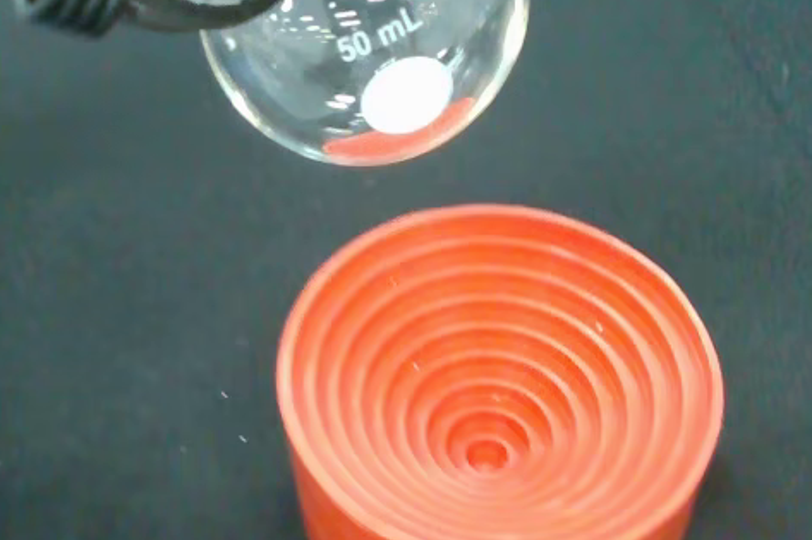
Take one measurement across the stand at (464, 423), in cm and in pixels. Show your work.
Real span ≈ 9.1 cm
Endpoints: (279, 355), (691, 507)
Span in the image = sqrt((691 - 279)^2 + (507 - 355)^2) = 439 px
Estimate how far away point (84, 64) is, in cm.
40.3
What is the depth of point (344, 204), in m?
0.342
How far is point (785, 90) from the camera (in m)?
0.359
